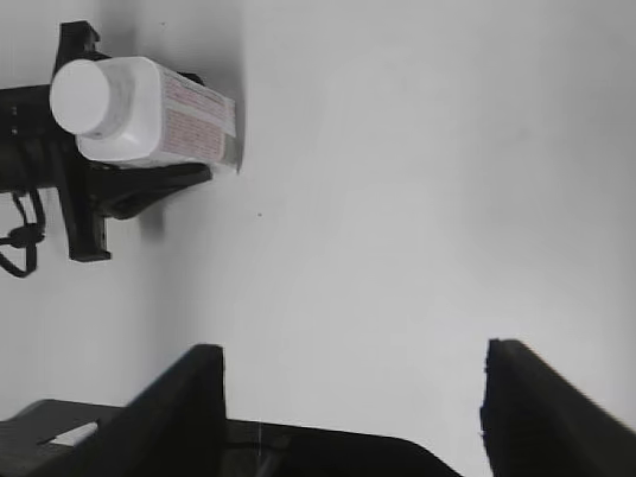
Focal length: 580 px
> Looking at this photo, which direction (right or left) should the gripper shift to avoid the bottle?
Right.
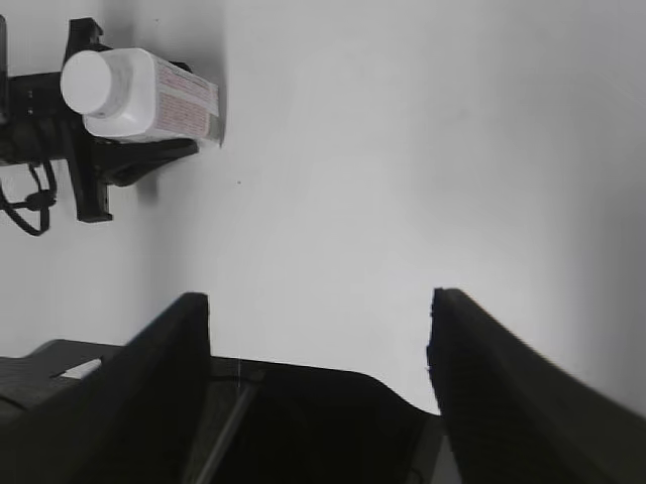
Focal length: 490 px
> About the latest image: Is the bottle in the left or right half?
Left.
